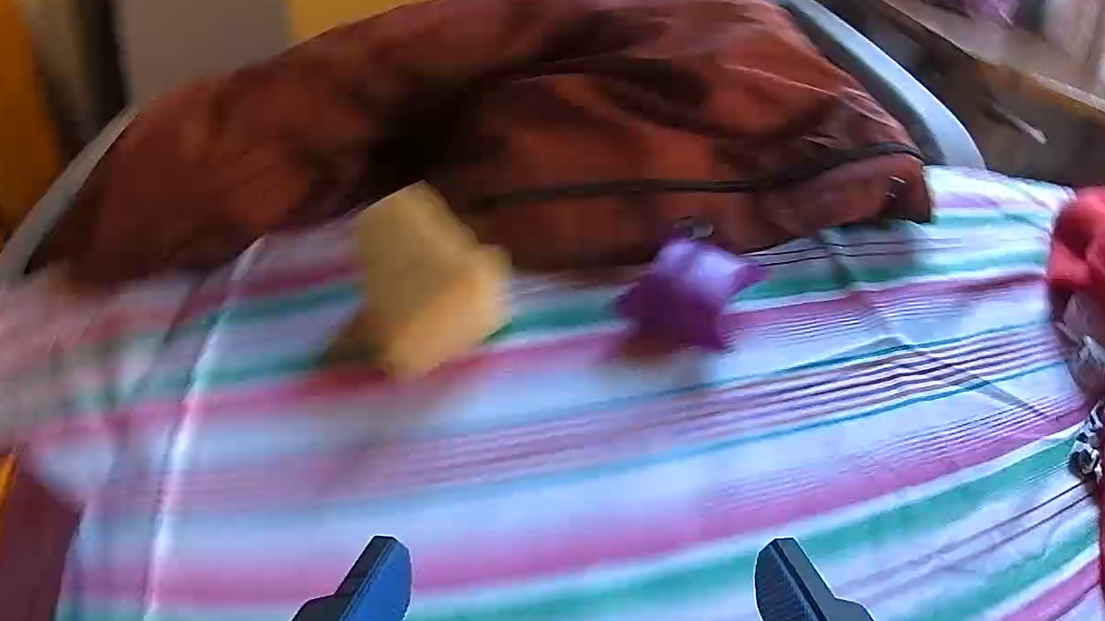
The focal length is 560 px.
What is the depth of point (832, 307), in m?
0.264
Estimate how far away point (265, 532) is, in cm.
19.9
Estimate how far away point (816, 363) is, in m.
0.244
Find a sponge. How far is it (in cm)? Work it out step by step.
Position in the image: (435, 292)
Edge pixels: (361, 313), (478, 243)
Size in the image = sqrt((478 - 361)^2 + (313 - 243)^2) = 136 px
Actual size: about 5.7 cm
Depth = focal length * actual size / size in the image = 560 * 5.7 / 136 = 23.5 cm
